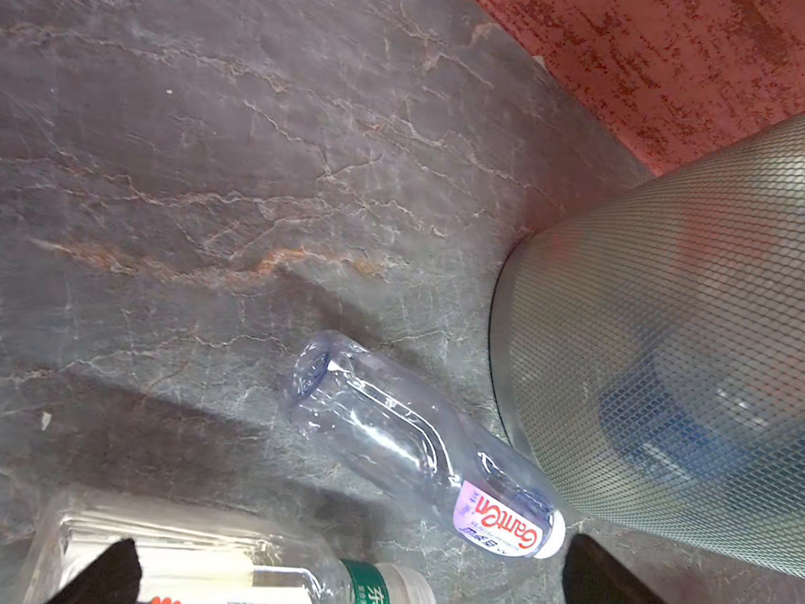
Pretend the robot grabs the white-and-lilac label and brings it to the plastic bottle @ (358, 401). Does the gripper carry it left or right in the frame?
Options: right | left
left
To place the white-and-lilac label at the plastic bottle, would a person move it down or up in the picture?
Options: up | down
up
